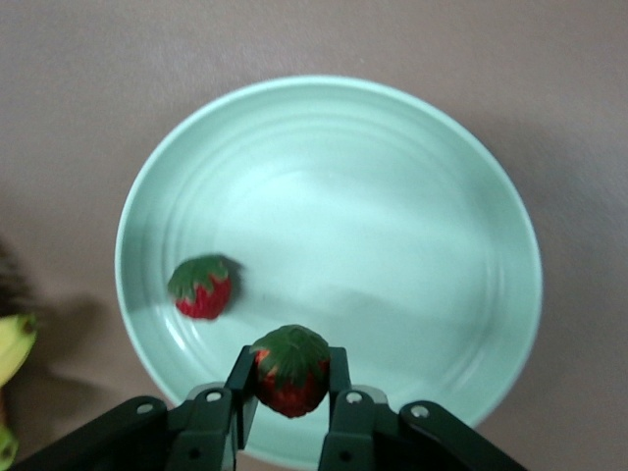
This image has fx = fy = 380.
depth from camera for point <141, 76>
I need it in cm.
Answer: approx. 18.3 centimetres
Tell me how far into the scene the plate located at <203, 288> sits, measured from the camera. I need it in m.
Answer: approx. 0.182 metres
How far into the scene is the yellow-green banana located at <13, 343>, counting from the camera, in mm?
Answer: approx. 178 millimetres
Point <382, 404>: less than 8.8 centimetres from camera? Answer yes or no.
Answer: no
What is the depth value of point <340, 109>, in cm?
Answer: approx. 16.3 centimetres
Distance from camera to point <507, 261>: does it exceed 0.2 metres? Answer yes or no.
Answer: no
